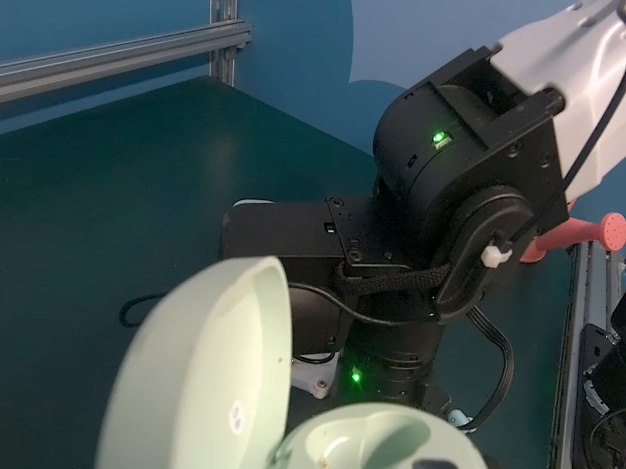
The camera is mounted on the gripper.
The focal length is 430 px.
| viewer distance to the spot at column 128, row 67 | 61 cm |
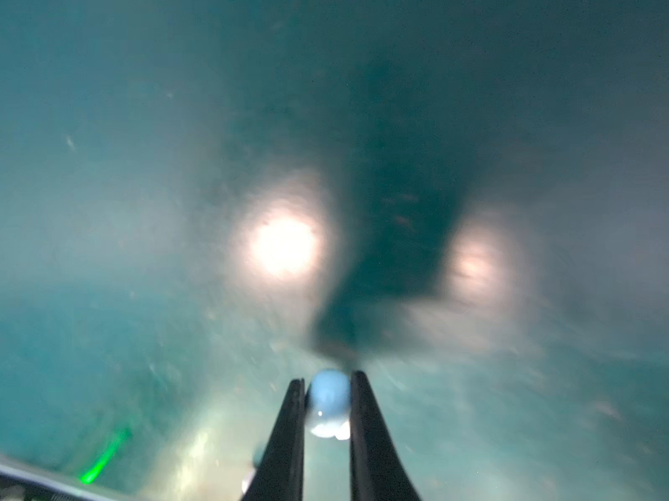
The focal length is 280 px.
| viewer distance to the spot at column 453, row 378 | 10 cm |
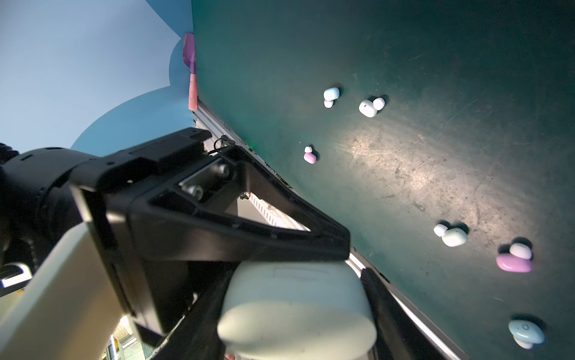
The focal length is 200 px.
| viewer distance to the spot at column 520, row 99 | 16 cm |
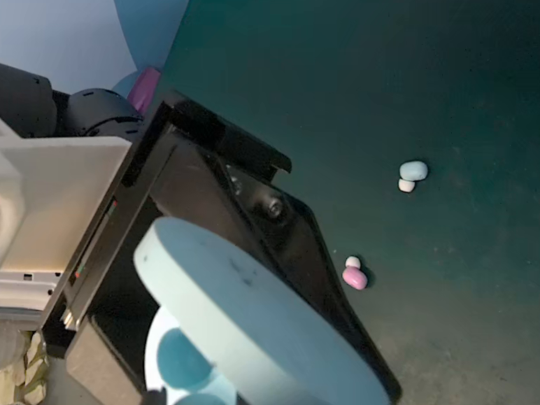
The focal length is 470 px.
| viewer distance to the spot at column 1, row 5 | 60 cm |
